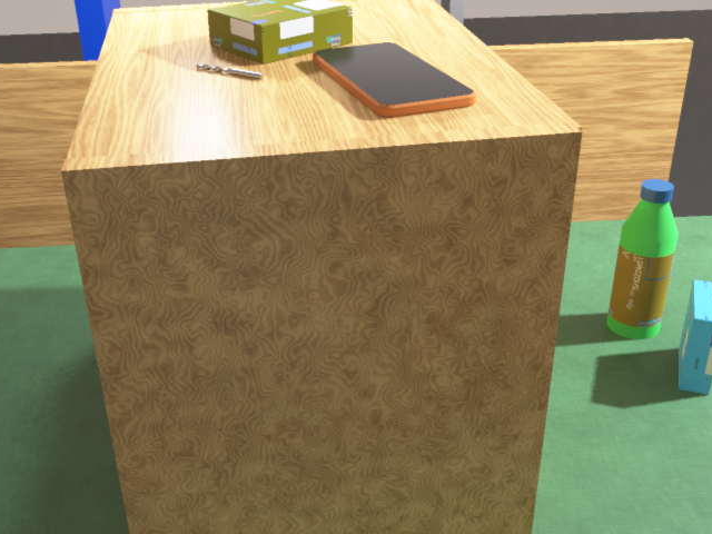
Question: When you look at this photo, can you tell me which of the two, the bottle seen at (643, 264) or the box seen at (279, 28), is positioned farther away from the camera that took it?
Answer: The bottle

Question: What's the distance from my viewpoint to point (486, 497)?
Answer: 646 mm

Question: What is the direct line distance between the box seen at (279, 28) and the bottle seen at (643, 264)?
Answer: 447 mm

Question: Estimate, in the real 3D scene, the distance from point (141, 79) to point (552, 506).
Answer: 462 mm

Question: i need the depth for point (552, 506)
Answer: 701 mm

